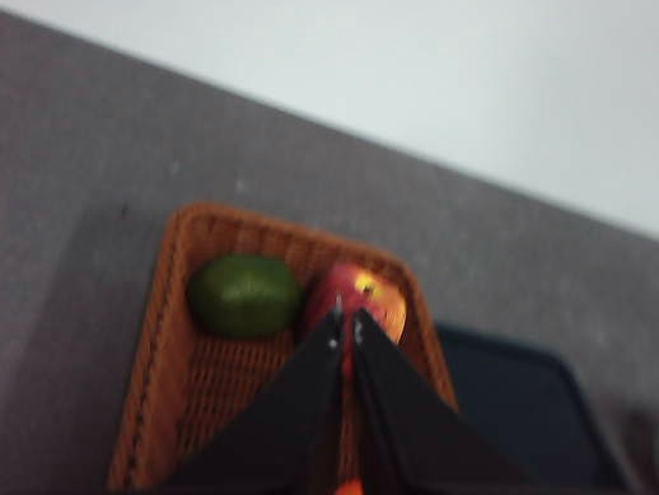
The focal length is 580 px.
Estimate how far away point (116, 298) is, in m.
0.401
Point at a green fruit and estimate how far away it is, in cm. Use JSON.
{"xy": [243, 297], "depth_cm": 37.1}
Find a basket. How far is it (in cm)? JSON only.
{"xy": [196, 379], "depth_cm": 36.6}
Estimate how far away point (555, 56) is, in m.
0.735
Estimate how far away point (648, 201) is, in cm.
89.2
